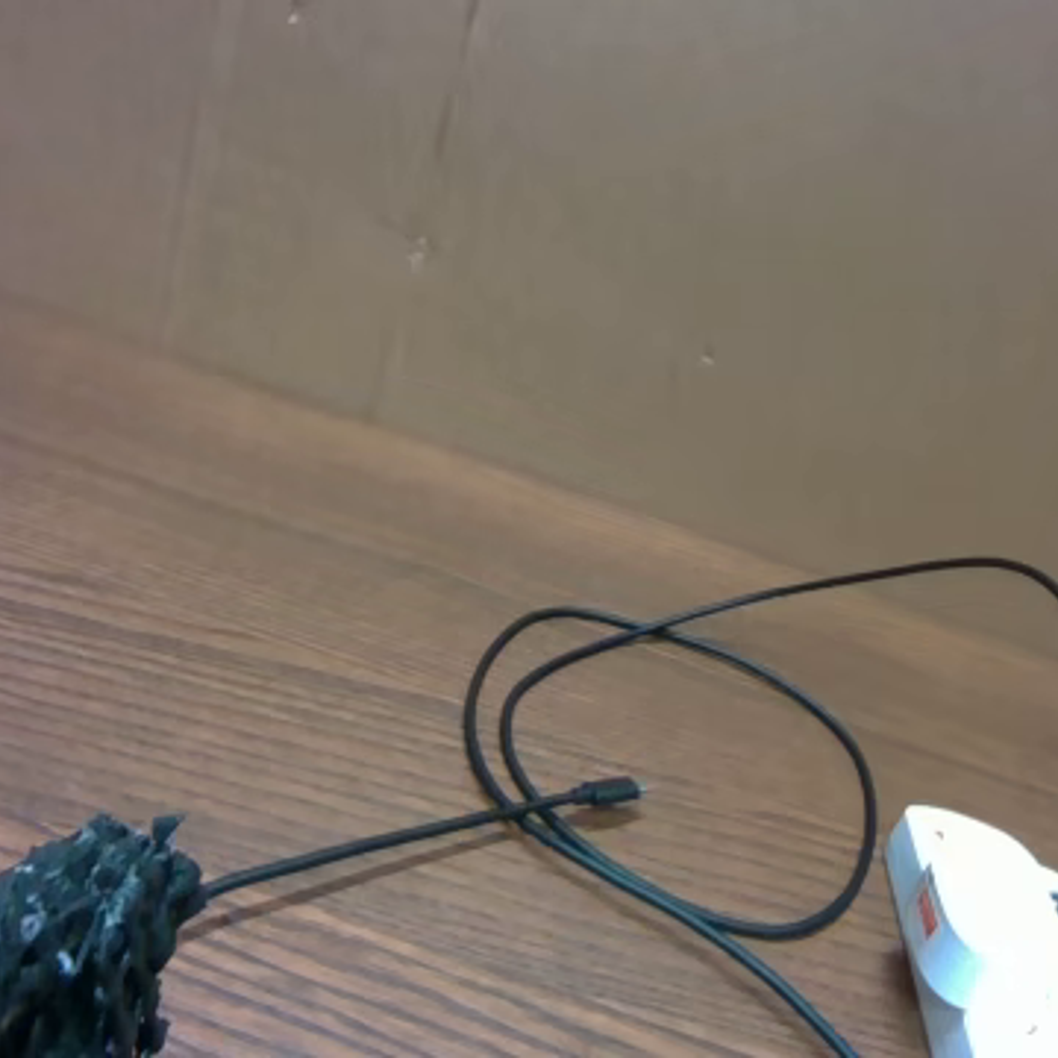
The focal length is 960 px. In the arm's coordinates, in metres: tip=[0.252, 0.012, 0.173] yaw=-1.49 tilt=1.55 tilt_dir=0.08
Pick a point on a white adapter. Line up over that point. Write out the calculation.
White adapter: pixel (988, 938)
Spot straight below the gripper: below the image
Gap right in the image ≈ 0.165 m
Gap up in the image ≈ 0.150 m
Image right, in the arm's axes = (cos(yaw), sin(yaw)) = (cos(-1.49), sin(-1.49)) = (0.081, -0.997)
Image up, in the arm's axes = (-sin(yaw), cos(yaw)) = (0.997, 0.081)
Move = gap right * image right + gap up * image up = 0.165 * (0.081, -0.997) + 0.150 * (0.997, 0.081) = (0.163, -0.152) m
Goal = tip + move = (0.252, 0.012) + (0.163, -0.152) = (0.415, -0.140) m
Length of the move = sqrt(0.163^2 + (-0.152)^2) = 0.223 m
Already lined up (within 0.02 m)? 0.223 >= 0.02, so no
